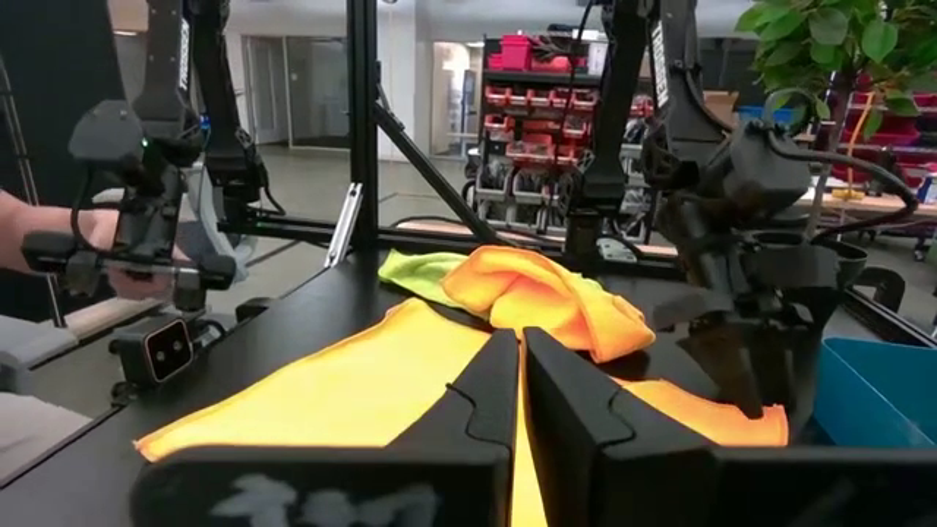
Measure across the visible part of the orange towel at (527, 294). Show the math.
Physical size ≈ 22.9 cm
Edge pixels: (455, 269), (653, 337)
Size in the image = √((653 - 455)² + (337 - 269)²) = 209 px
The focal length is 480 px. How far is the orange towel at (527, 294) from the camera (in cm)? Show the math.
Depth = focal length · physical size / size in the image = 480 · 22.9 / 209 = 52.6 cm
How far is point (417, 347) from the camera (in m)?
0.47
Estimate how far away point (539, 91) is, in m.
2.34
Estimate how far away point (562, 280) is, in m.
0.49
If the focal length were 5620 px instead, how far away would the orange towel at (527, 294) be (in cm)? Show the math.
Depth = focal length · physical size / size in the image = 5620 · 22.9 / 209 = 615.8 cm
